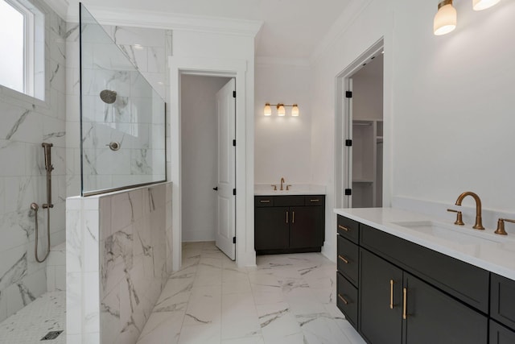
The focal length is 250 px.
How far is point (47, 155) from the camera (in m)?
2.262
